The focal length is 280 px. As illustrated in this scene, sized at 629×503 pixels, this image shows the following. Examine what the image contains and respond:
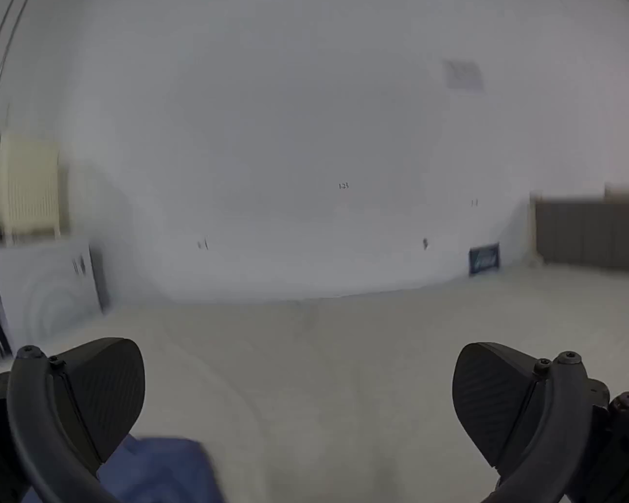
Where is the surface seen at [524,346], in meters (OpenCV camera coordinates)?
(0.463, 0.232, 0.489)

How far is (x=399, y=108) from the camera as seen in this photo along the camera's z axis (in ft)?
3.491

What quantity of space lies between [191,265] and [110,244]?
49.5 cm

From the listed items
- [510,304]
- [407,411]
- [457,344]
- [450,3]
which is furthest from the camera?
[450,3]

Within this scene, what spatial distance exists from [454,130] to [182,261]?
1389mm

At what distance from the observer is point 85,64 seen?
0.987 metres

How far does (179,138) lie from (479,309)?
135.1cm

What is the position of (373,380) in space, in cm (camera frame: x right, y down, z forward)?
(12.2, 27.2, 53.7)

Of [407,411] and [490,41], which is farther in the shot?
[490,41]

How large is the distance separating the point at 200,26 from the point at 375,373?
1.584 metres

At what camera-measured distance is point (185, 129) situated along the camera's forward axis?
1080mm

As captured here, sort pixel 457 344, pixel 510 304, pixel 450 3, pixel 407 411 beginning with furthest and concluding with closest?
1. pixel 450 3
2. pixel 510 304
3. pixel 457 344
4. pixel 407 411

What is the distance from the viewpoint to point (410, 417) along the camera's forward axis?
1.352ft

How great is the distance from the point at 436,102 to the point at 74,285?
6.053 ft

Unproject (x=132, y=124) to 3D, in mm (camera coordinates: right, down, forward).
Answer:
(-910, -598, 1071)

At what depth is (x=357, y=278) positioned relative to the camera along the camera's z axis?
3.882ft

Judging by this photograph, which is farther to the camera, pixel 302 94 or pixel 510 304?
pixel 302 94

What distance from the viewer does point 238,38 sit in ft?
3.265

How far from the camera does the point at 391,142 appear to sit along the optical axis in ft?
3.579

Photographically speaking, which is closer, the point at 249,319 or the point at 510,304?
the point at 510,304

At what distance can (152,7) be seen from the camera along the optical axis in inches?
36.57

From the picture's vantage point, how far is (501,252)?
46.02 inches

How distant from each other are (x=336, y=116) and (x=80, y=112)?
1.445 m
